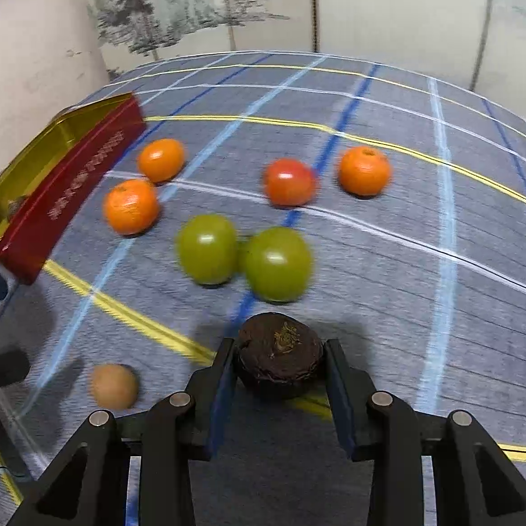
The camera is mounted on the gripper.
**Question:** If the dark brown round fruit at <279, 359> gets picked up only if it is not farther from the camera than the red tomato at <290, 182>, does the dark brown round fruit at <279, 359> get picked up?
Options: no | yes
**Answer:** yes

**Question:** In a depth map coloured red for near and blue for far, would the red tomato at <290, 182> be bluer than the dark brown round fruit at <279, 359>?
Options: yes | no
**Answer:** yes

